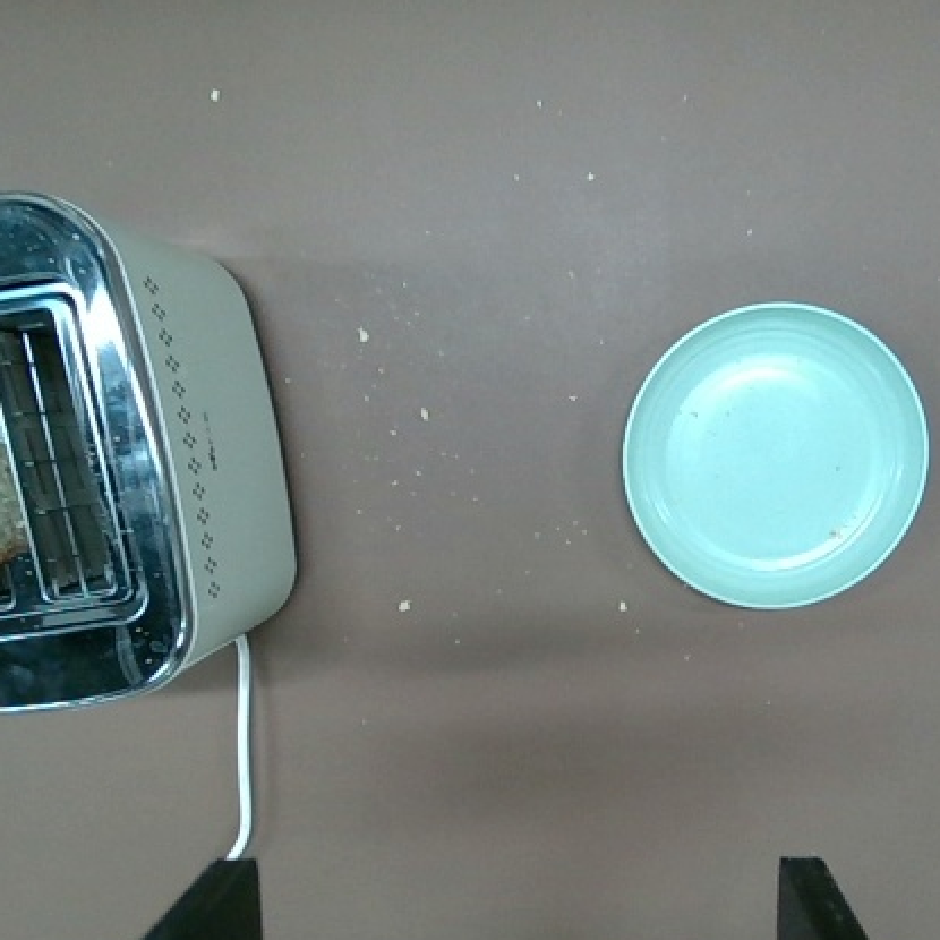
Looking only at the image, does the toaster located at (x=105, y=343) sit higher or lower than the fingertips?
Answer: higher
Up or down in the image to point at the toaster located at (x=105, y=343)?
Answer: up
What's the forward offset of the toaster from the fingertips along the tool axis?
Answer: 10.1 inches
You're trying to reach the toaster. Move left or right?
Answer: left
